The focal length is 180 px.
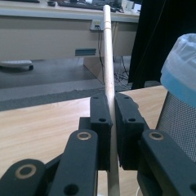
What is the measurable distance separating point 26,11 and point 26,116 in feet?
3.421

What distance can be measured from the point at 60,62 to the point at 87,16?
3.158 ft

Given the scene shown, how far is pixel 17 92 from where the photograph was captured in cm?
156.5

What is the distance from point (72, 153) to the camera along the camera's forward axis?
0.061 metres

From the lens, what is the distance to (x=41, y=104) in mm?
1481

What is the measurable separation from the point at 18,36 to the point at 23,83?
1.754 ft

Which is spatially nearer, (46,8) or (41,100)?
(46,8)

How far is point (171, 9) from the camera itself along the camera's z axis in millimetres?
1398

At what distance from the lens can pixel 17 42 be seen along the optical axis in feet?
4.373

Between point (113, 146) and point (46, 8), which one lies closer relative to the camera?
point (113, 146)

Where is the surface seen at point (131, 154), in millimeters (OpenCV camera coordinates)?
(15, 26, 80)

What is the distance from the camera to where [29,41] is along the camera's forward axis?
137.1 cm

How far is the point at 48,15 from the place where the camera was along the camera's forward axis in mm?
1311

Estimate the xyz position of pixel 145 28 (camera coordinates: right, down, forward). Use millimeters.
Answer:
(393, -570, 1469)

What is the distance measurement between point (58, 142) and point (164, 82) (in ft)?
0.910

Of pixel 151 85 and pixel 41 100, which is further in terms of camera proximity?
pixel 151 85

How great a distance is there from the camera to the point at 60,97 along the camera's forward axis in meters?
1.603
